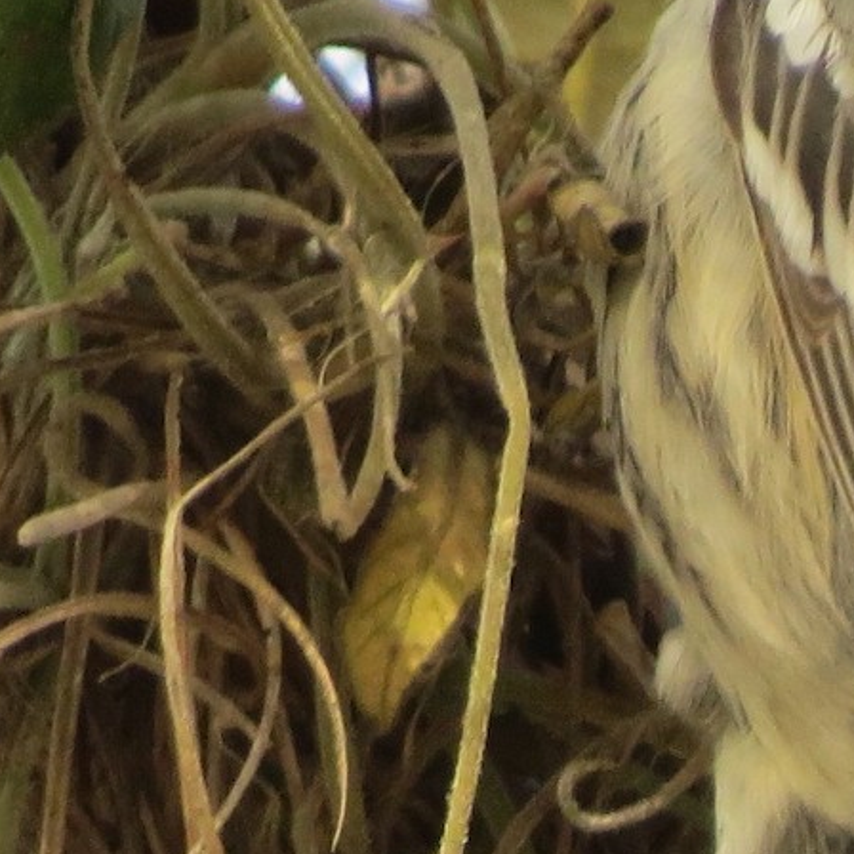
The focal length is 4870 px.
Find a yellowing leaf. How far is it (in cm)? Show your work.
Position in the image: (418, 572)
Opposite edges: (365, 713), (469, 441)
Apparent size = sqrt((469 - 365)^2 + (713 - 441)^2) = 291 px
Physical size ≈ 1.7 cm
Distance from the camera = focal length * physical size / apparent size = 4870 * 1.7 / 291 = 28.5 cm
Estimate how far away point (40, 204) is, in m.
0.296
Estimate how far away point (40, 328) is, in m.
0.292
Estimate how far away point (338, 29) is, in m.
0.290
